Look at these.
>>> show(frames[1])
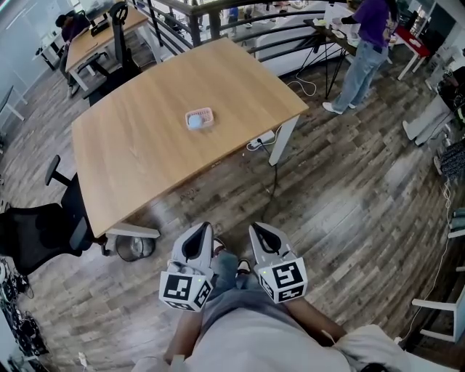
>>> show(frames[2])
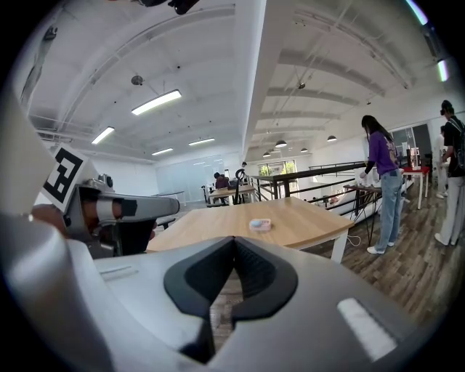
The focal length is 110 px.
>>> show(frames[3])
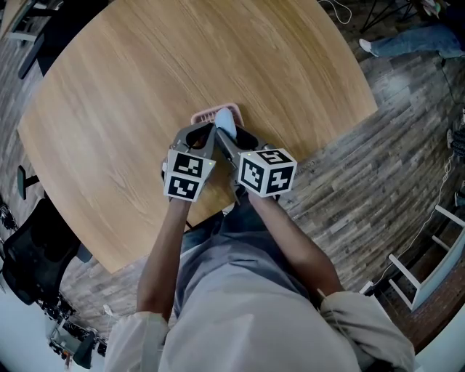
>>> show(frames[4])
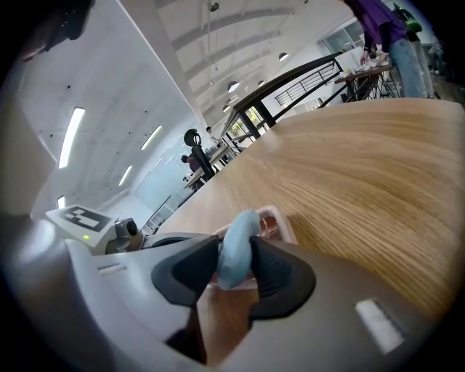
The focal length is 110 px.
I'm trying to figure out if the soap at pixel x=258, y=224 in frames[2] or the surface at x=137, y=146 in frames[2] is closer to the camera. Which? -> soap at pixel x=258, y=224 in frames[2]
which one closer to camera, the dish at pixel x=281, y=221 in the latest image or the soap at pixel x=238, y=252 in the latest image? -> soap
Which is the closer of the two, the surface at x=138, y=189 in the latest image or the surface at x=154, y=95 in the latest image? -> surface at x=154, y=95 in the latest image
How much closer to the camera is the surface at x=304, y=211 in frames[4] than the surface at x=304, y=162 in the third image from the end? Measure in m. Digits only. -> 5.95
